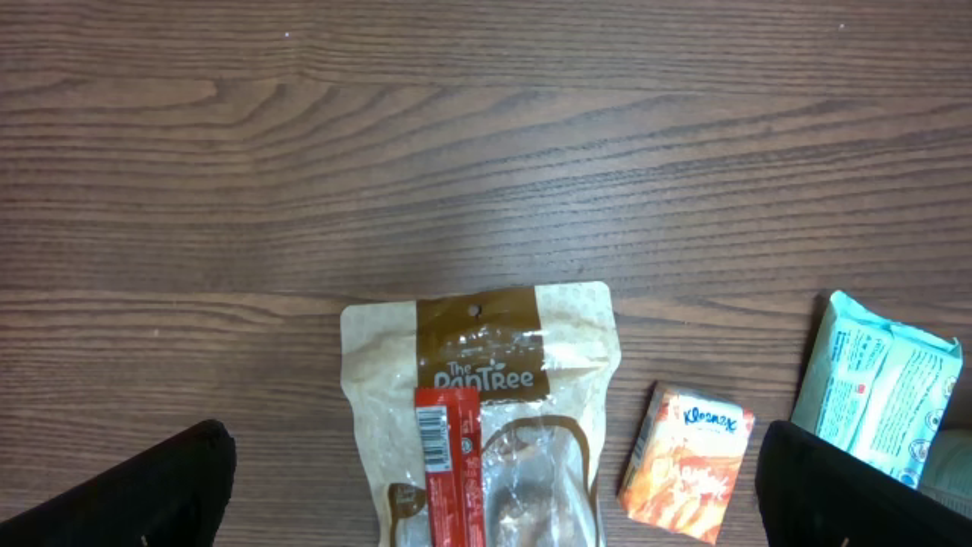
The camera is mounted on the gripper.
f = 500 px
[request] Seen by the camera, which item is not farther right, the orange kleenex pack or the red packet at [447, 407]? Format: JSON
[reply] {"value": "the red packet"}
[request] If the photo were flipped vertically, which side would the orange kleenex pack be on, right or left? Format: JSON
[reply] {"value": "right"}
